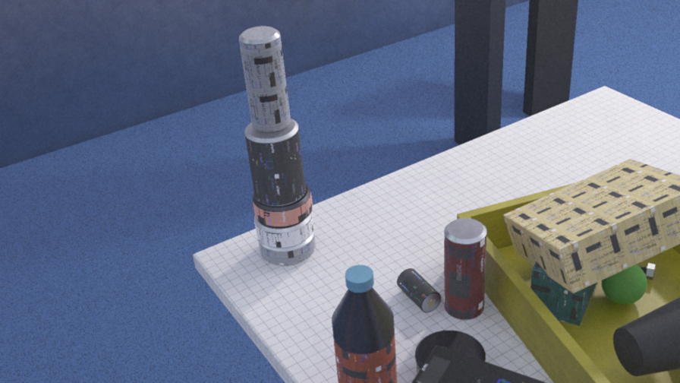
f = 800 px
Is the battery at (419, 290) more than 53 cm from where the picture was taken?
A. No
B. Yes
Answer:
B
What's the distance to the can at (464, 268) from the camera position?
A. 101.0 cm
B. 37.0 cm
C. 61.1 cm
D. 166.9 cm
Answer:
A
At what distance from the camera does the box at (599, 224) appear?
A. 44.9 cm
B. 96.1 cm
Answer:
B
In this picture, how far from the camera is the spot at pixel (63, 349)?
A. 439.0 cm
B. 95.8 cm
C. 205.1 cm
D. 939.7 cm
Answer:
C
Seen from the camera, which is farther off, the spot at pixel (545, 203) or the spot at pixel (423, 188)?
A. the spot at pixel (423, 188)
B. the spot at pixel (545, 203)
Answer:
A
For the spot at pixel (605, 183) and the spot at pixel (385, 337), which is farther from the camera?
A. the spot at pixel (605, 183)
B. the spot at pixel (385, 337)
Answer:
A
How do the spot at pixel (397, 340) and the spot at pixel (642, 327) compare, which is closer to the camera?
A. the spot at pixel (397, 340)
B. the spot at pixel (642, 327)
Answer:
B
